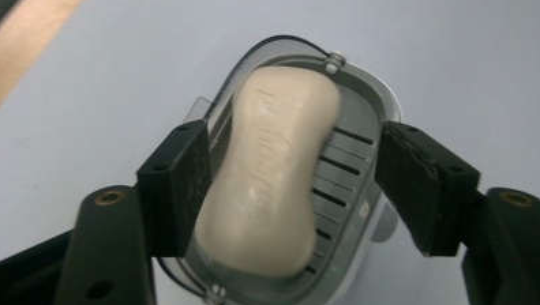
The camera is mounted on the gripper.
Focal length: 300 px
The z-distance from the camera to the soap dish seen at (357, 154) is 5.2 in.
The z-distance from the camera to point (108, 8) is 8.5 in.
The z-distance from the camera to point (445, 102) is 7.4 in.
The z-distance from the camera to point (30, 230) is 7.1 in.
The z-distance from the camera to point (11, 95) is 7.9 in.
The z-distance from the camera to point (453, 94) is 7.4 in.
